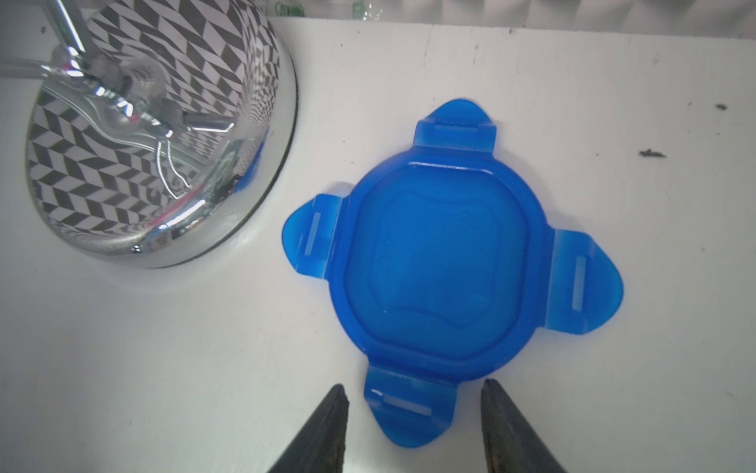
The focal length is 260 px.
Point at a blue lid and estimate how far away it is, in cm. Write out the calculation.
Position in the image: (442, 258)
Endpoints: (375, 167), (507, 361)
Size in pixels = sqrt((507 - 375)^2 + (361 - 167)^2) = 235 px
Physical size: about 8.8 cm
Distance = focal length * physical size / size in pixels = 260 * 8.8 / 235 = 9.7 cm
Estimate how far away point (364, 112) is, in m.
0.136
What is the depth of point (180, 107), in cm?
13.4
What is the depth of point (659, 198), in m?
0.101
